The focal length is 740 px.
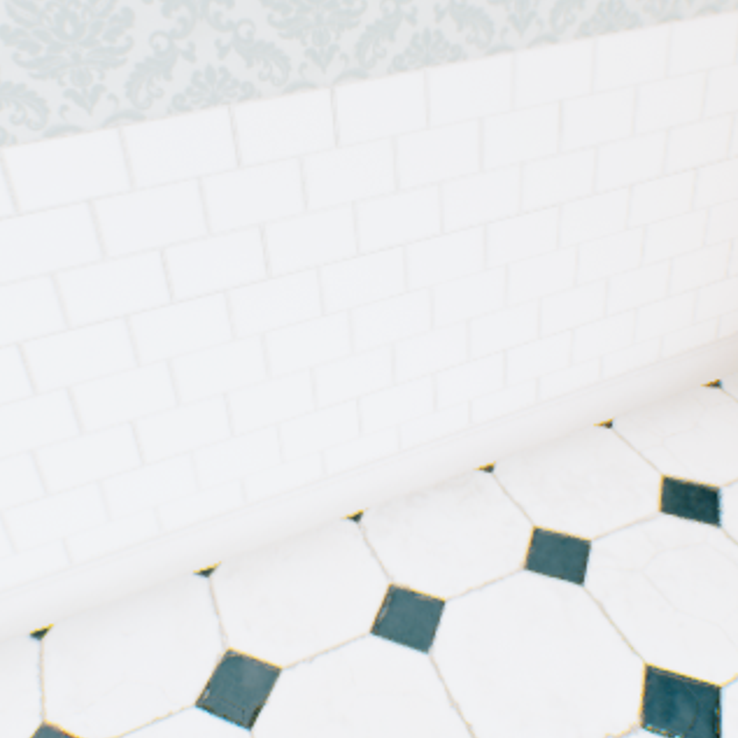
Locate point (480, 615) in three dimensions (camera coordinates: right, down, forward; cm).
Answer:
(25, 55, 187)

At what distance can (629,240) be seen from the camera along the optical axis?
202 cm

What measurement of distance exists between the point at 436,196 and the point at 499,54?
345 mm

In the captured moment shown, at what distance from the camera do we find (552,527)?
6.76 ft

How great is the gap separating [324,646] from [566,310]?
1.04m

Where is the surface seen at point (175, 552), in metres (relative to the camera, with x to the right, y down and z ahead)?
(-0.49, 0.44, 1.95)

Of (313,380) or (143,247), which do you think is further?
(313,380)

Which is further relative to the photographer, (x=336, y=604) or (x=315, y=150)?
(x=336, y=604)

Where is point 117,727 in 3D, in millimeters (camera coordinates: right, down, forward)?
(-541, 741, 1710)

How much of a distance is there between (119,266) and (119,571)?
0.82 meters

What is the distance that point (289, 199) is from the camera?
5.11 feet

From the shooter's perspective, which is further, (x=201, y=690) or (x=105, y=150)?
(x=201, y=690)

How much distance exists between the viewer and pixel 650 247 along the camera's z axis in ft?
6.79

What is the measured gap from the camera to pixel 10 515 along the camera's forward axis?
1.71m

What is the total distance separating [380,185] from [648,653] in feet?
3.84

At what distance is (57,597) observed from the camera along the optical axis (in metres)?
1.88

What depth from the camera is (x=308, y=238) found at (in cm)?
163

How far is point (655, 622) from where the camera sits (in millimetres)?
1835

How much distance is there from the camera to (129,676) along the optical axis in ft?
5.90

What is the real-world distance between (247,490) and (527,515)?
742mm

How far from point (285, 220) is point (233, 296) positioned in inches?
8.2

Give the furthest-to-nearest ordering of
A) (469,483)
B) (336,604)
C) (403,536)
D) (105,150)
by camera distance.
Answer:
(469,483) → (403,536) → (336,604) → (105,150)

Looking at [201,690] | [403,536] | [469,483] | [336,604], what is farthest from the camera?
[469,483]
